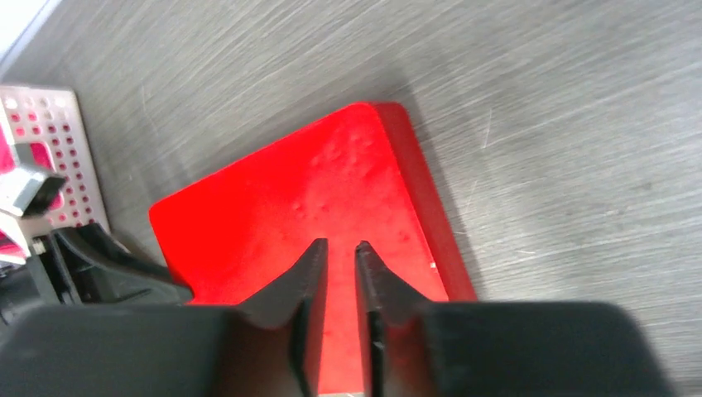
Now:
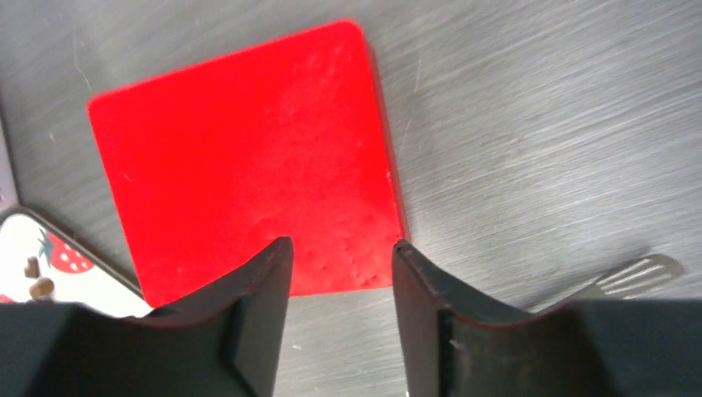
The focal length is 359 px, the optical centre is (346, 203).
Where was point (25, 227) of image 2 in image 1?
hidden
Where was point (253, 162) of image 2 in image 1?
[296, 235]
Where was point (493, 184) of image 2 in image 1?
[581, 260]
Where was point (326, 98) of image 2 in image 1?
[372, 174]
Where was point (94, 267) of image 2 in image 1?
hidden
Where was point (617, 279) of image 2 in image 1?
out of view
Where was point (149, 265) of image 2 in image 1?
hidden
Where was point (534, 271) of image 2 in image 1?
hidden
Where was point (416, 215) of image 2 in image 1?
[481, 285]
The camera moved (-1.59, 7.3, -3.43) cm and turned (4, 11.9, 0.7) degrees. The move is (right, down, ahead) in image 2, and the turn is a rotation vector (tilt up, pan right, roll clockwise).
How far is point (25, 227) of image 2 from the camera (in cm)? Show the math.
Same point in image 1: hidden, so can't triangulate
Estimated depth: about 42.7 cm
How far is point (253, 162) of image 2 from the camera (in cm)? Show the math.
Same point in image 1: (296, 235)
Lens distortion: small
Without the rotation = (296, 235) rotated by (-4, -11.9, -0.7) degrees = (216, 264)
Parallax in y = 264 - 162 = 102 px
Pixels from centre = 264 - 203 = 61 px
Depth = (focal length * move down - pixels from centre * move ahead) / parallax = (359 * 7.3 - 61 * (-3.43)) / 102 = (2620.7 - (-209.23)) / 102 = 2829.93 / 102 = 27.7 cm
